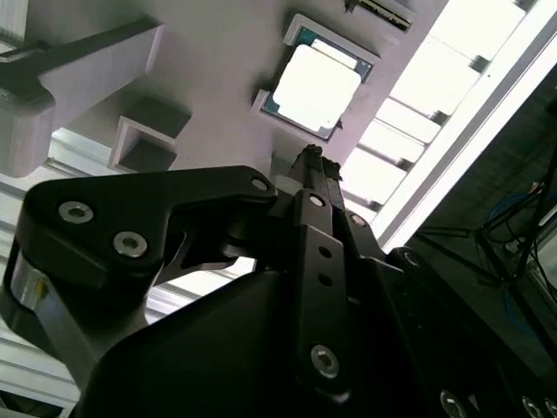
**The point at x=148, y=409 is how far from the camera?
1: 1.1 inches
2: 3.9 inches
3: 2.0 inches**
3

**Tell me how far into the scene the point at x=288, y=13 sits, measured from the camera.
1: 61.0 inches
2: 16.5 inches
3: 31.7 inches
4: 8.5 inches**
4

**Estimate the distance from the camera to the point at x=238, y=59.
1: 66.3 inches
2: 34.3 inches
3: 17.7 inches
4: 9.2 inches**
4

